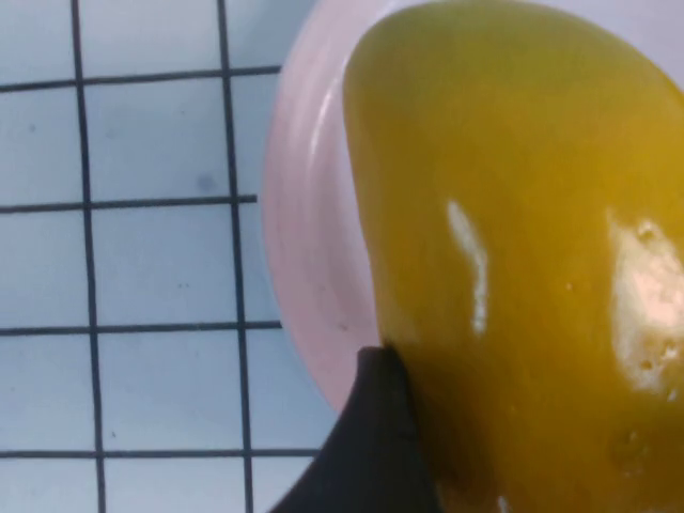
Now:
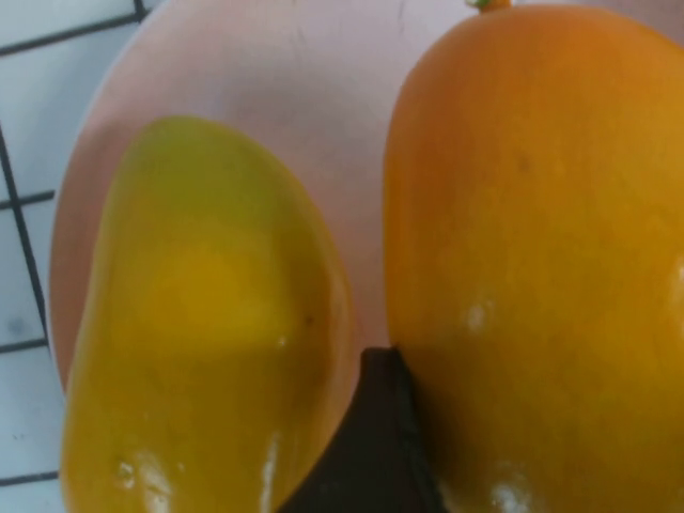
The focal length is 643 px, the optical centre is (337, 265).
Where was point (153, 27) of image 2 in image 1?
out of view
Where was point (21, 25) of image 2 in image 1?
out of view
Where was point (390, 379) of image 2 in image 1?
on the gripper
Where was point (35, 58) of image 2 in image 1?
out of view
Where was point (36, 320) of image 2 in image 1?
[225, 180]
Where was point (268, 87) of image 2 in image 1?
out of view
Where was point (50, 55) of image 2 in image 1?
out of view
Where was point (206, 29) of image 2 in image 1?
out of view
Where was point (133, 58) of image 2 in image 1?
out of view
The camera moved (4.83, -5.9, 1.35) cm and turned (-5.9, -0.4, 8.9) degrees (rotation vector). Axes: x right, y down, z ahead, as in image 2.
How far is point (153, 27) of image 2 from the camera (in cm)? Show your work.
Same point in image 1: out of view, so can't triangulate
Depth by eye ≈ 17.6 cm
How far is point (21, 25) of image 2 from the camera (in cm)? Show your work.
Same point in image 1: out of view, so can't triangulate
Depth by eye ≈ 18.2 cm
